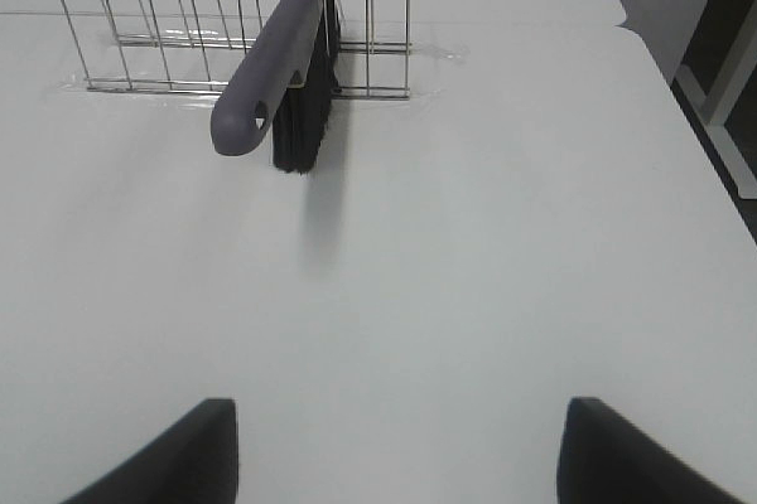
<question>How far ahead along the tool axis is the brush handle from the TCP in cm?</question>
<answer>~31.4 centimeters</answer>
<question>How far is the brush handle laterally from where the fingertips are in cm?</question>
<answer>left 7.0 centimeters</answer>
